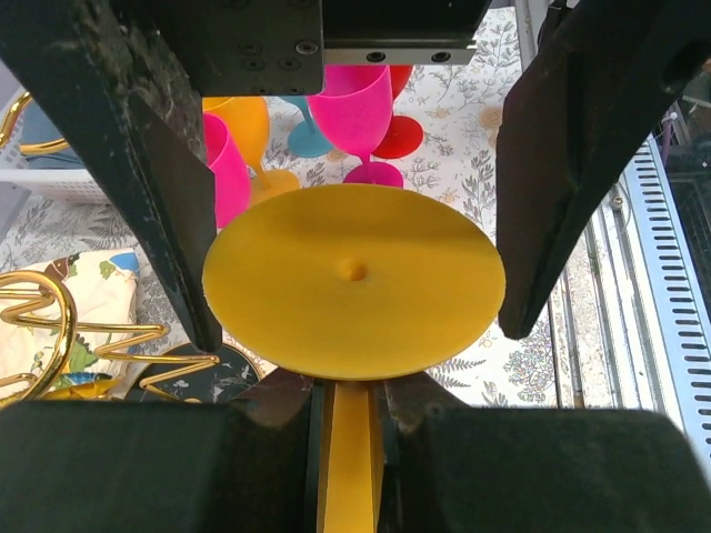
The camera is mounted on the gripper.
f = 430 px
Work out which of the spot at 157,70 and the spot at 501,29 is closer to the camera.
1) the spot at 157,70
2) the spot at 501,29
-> 1
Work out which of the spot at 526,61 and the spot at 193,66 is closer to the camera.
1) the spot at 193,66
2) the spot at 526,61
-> 1
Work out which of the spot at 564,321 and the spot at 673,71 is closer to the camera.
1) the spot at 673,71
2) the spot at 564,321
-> 1
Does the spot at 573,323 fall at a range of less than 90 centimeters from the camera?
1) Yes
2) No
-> 1
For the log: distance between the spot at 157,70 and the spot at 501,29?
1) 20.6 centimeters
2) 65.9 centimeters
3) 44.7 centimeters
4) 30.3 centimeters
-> 2
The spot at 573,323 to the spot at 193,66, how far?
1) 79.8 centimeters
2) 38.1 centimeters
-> 2
